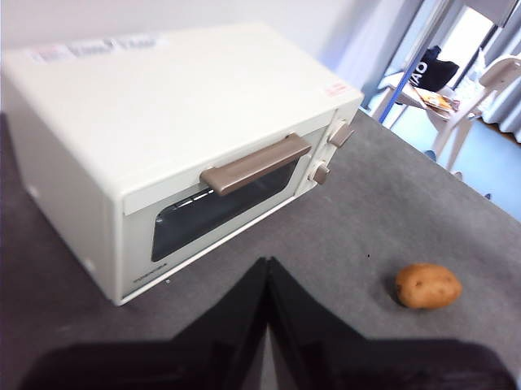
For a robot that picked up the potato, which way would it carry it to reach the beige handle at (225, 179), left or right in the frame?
left
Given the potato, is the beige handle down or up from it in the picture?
up
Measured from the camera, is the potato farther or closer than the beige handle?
farther
